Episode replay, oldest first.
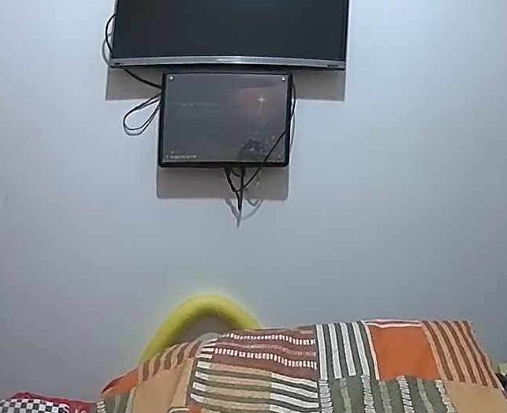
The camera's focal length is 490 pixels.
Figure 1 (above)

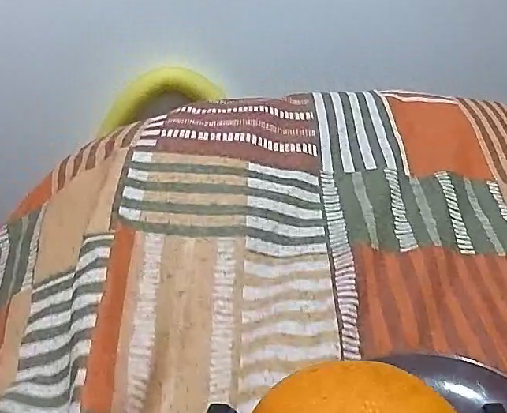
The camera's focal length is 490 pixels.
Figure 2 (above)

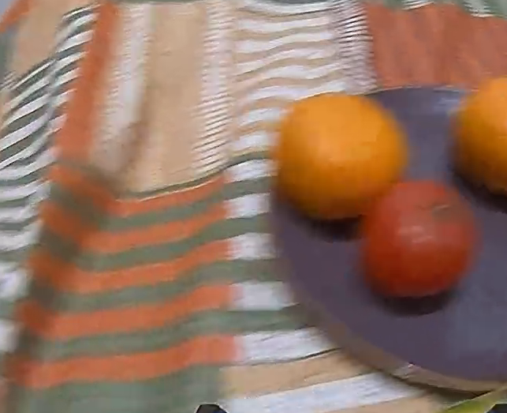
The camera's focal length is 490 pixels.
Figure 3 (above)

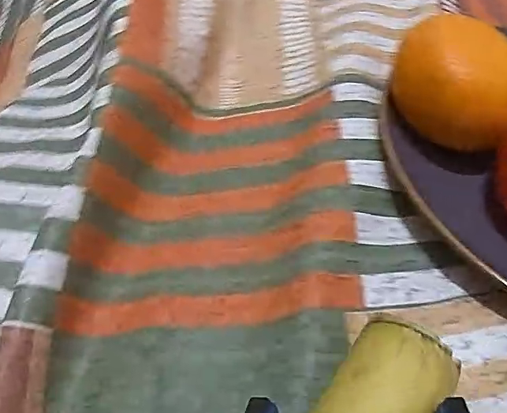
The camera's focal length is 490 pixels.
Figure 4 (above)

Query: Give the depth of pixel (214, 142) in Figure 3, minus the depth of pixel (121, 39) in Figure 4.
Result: 8 centimetres
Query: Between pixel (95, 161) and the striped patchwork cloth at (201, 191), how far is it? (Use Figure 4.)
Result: approx. 5 centimetres
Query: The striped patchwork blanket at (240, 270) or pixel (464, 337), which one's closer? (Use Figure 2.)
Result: pixel (464, 337)
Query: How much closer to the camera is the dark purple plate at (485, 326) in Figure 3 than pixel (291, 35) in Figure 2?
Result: 104 centimetres
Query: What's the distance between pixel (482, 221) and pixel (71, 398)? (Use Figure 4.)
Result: approx. 16 centimetres
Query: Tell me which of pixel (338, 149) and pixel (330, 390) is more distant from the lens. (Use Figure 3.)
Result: pixel (338, 149)
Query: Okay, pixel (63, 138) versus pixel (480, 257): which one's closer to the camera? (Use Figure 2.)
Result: pixel (480, 257)
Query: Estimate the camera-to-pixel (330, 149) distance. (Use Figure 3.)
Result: approx. 21 centimetres
